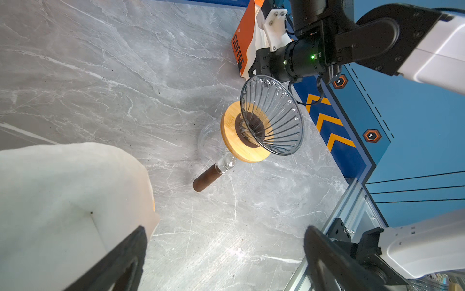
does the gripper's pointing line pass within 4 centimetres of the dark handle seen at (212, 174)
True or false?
false
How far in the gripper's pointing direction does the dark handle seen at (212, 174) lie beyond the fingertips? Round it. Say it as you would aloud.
fifteen centimetres
